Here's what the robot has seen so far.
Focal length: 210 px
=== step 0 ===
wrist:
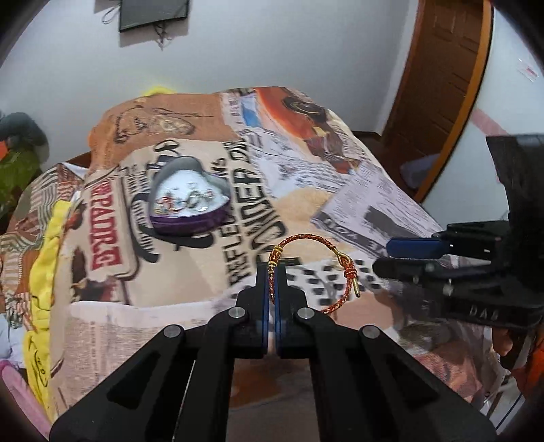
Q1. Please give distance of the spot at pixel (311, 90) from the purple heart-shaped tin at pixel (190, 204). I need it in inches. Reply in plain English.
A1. Straight-line distance, the spot at pixel (311, 90) to the purple heart-shaped tin at pixel (190, 204): 62.1 in.

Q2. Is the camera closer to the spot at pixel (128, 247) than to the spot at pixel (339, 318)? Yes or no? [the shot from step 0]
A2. no

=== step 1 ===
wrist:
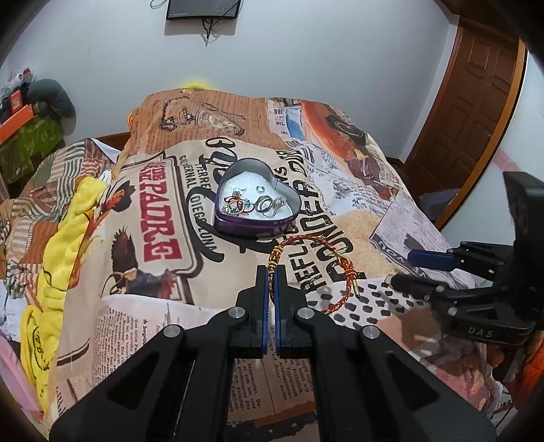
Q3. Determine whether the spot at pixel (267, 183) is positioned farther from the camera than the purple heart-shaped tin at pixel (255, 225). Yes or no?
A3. yes

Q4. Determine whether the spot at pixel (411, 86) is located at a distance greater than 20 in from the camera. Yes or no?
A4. yes

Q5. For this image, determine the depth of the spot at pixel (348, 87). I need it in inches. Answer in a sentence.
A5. In this image, the depth of the spot at pixel (348, 87) is roughly 50.4 in.

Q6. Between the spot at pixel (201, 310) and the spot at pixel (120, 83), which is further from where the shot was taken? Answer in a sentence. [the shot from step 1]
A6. Seen from the camera, of the spot at pixel (120, 83) and the spot at pixel (201, 310) the further one is the spot at pixel (120, 83).

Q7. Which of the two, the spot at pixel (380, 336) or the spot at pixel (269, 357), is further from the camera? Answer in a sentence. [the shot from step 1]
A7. Of the two, the spot at pixel (380, 336) and the spot at pixel (269, 357), the farther is the spot at pixel (269, 357).

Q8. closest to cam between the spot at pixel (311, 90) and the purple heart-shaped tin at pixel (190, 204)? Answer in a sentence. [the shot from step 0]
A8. The spot at pixel (311, 90) and the purple heart-shaped tin at pixel (190, 204) differ in depth, and the closer of them is the purple heart-shaped tin at pixel (190, 204).

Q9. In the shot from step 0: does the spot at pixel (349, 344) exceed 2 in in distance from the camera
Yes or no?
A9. yes

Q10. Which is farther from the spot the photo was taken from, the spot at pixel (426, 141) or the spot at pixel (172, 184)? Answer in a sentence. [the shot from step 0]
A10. Between the spot at pixel (426, 141) and the spot at pixel (172, 184), the more distant from the lens is the spot at pixel (426, 141).

